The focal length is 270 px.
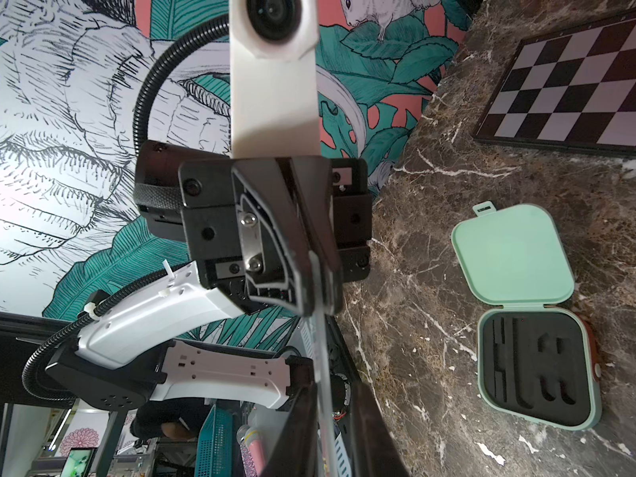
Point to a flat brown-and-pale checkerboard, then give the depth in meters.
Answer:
[612,82], 0.274 meters

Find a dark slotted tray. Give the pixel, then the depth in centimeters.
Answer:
(535,368), 27.3 centimeters

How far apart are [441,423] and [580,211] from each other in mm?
299

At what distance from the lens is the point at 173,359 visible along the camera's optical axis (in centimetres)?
37.7

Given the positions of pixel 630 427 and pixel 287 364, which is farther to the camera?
pixel 287 364

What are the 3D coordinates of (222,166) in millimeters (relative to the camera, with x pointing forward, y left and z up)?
(127, 44, 31)

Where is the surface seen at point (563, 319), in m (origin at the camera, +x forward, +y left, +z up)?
(0.264, -0.256, -0.079)

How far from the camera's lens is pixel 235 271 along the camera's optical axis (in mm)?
146

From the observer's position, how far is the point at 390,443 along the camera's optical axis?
6.5 cm

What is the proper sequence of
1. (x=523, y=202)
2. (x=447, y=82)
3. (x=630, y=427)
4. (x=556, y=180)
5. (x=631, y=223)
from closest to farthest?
1. (x=630, y=427)
2. (x=631, y=223)
3. (x=556, y=180)
4. (x=523, y=202)
5. (x=447, y=82)

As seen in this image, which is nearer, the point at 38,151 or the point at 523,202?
the point at 523,202

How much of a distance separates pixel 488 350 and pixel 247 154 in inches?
13.72

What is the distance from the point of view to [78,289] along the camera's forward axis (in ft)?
1.991

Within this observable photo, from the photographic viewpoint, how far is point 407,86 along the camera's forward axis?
24.43 inches

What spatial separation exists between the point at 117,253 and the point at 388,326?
58.2 centimetres

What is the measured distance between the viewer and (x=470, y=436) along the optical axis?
31.5 cm

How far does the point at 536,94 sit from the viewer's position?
13.60 inches

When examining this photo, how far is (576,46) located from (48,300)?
1.003 meters

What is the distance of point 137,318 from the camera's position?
27.4 cm
